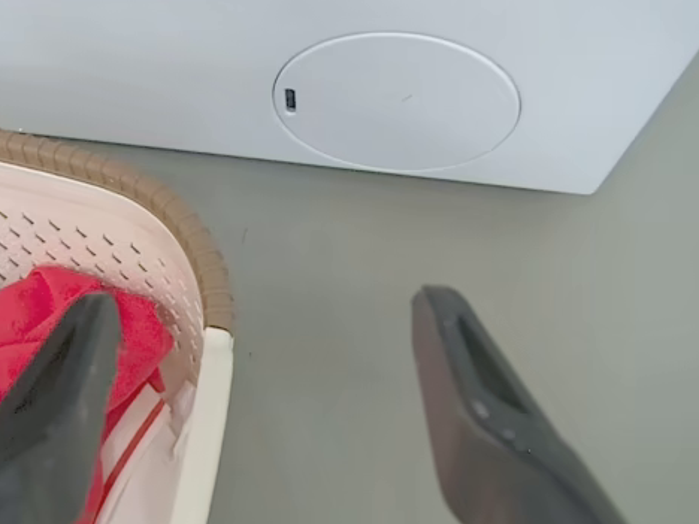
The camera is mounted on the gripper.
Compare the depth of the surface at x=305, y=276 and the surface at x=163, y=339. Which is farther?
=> the surface at x=305, y=276
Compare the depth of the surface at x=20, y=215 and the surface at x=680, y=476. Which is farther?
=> the surface at x=680, y=476
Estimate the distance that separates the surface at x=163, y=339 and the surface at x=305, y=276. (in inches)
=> around 4.6 in
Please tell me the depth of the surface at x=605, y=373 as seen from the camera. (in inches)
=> around 14.5 in
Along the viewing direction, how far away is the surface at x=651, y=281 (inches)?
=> around 15.2 in
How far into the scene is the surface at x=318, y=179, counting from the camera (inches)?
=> around 15.5 in
